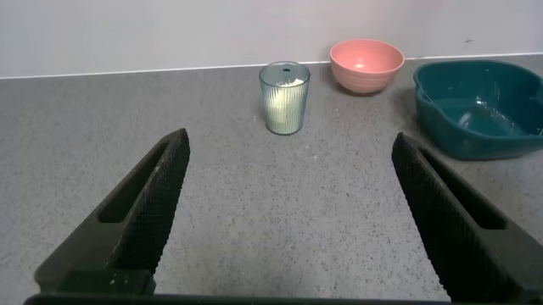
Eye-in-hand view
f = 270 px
Guess how far the surface at (346, 38) is from the lens.
643 mm.

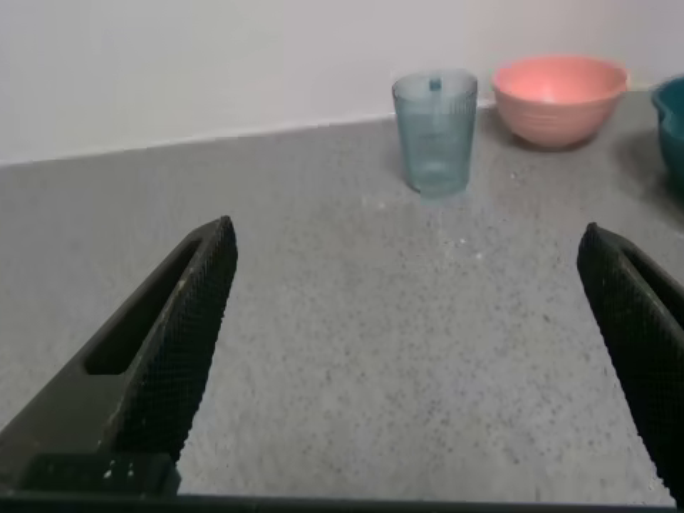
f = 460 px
Guess how far the surface at (345, 158) is from the lens.
592 mm.

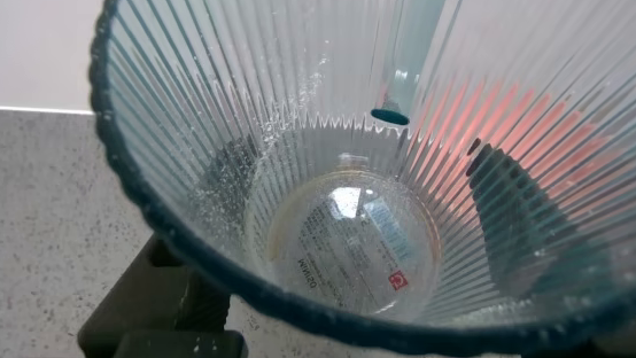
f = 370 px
Guess how far the surface at (285, 351) is from the lens.
255 mm.

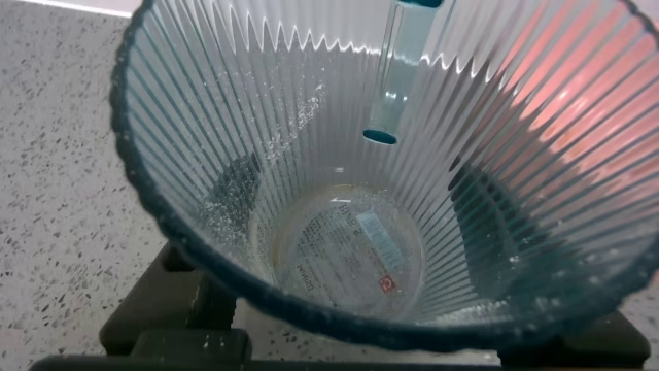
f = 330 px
Guess how far the surface at (100, 130) is from the lens.
224 mm.

